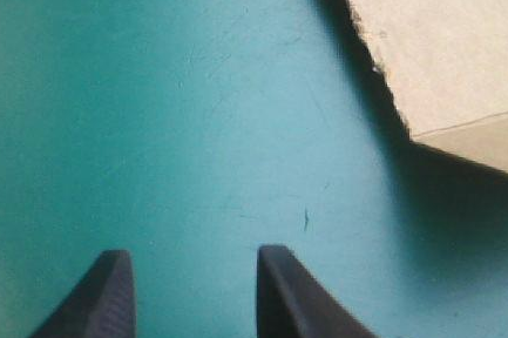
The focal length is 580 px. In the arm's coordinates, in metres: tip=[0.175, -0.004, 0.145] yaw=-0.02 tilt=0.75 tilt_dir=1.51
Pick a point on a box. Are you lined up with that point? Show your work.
Box: at (452, 1)
Where the gripper would land if lowered straight down: (188, 321)
Gap right in the picture ≈ 0.109 m
Gap up in the picture ≈ 0.119 m
Picture right, in the arm's axes = (cos(yaw), sin(yaw)) = (cos(-0.02), sin(-0.02)) = (1.000, -0.020)
Picture up, in the arm's axes = (-sin(yaw), cos(yaw)) = (0.020, 1.000)
Move = gap right × picture right + gap up × picture up = 0.109 × (1.000, -0.020) + 0.119 × (0.020, 1.000) = (0.111, 0.117) m
Target = tip + move = (0.175, -0.004) + (0.111, 0.117) = (0.286, 0.113) m
Length of the move = √(0.111² + 0.117²) = 0.161 m
Lined up (within 0.02 m)? 0.161 ≥ 0.02, so no
